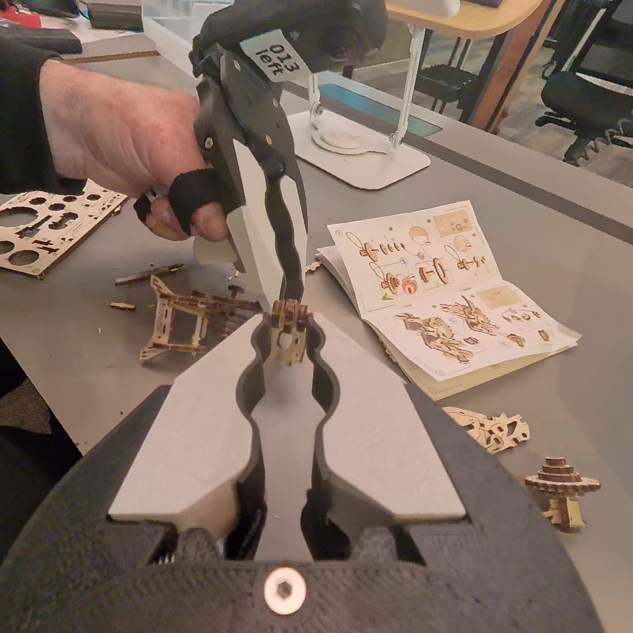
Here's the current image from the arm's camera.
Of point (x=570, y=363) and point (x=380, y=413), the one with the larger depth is point (x=570, y=363).
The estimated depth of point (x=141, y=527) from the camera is 5.5 cm.
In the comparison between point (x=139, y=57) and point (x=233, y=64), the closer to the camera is point (x=233, y=64).
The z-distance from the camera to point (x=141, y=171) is 22.7 cm.
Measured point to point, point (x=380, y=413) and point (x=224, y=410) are 3.8 cm apart.
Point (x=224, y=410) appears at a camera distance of 8.2 cm.
